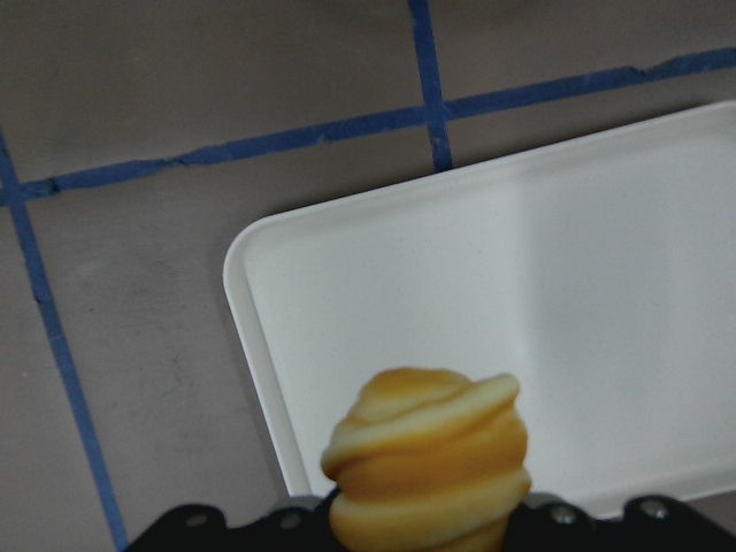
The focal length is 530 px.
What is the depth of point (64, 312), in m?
0.307
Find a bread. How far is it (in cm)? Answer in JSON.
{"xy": [426, 454], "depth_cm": 11.6}
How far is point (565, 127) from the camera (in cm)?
28.1
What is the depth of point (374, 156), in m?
0.286
